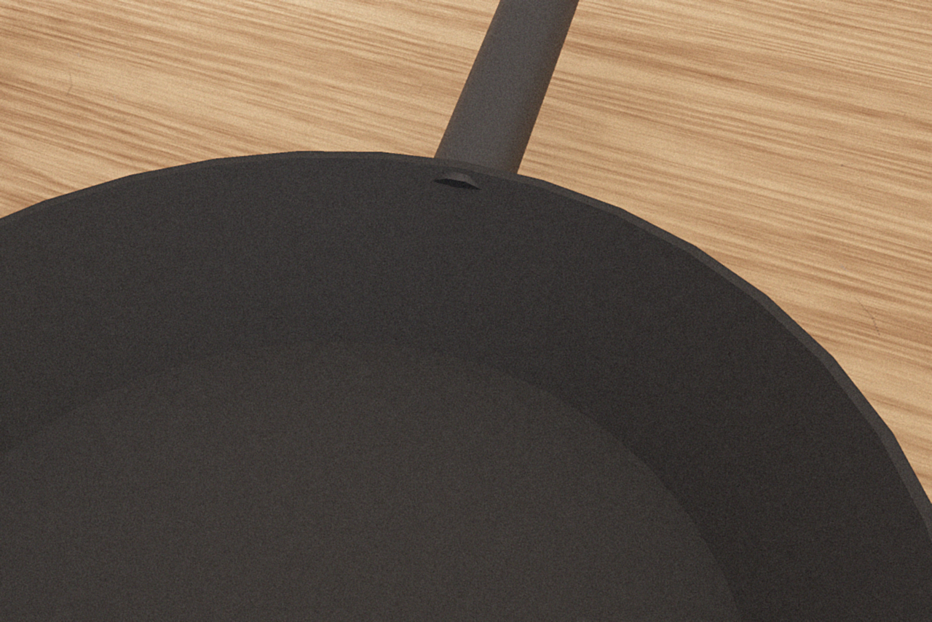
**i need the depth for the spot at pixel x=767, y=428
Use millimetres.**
231

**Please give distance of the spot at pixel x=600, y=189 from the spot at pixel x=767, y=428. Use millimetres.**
125

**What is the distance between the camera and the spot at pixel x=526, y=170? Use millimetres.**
344

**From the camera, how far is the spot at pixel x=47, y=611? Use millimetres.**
229

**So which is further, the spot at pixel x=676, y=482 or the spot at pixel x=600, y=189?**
spot at pixel x=600, y=189

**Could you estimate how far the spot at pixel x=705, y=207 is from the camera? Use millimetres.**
330

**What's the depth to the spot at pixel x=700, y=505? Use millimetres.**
243

